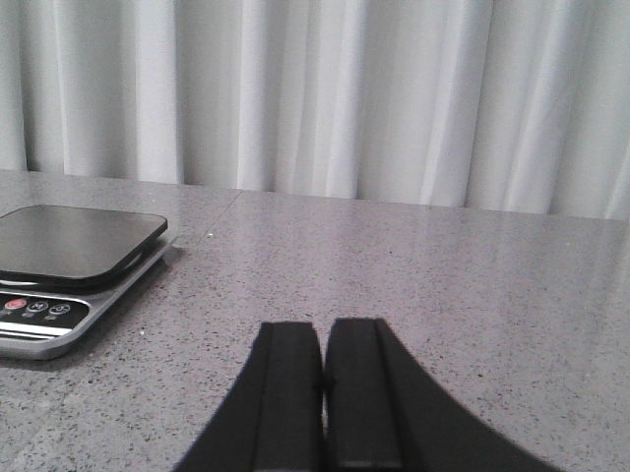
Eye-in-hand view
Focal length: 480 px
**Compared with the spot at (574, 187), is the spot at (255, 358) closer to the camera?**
yes

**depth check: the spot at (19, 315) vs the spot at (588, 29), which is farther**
the spot at (588, 29)

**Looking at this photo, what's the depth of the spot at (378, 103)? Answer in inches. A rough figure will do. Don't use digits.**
twenty-seven inches

